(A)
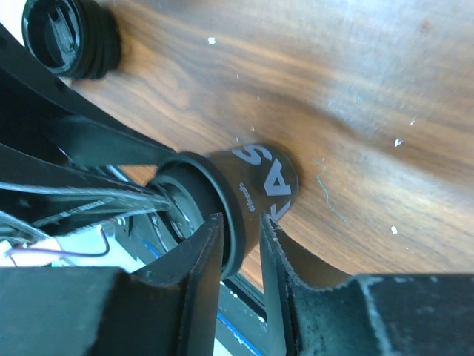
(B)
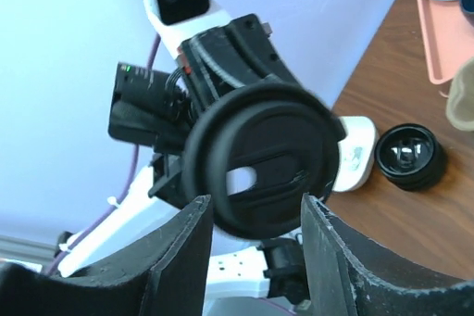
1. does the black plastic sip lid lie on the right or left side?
right
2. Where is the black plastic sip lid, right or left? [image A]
left
